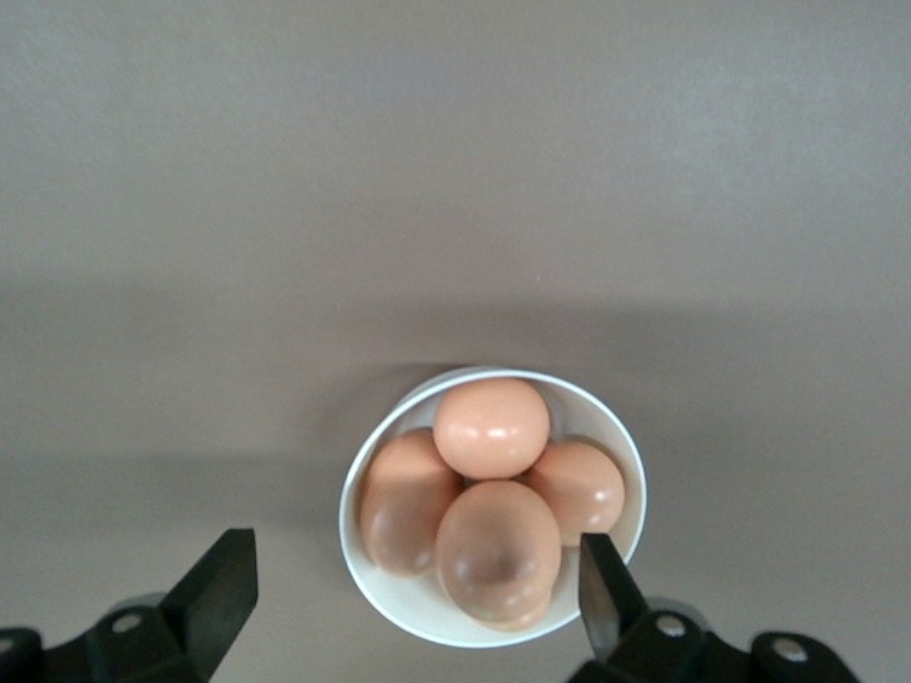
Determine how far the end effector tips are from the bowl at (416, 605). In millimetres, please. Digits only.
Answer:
75
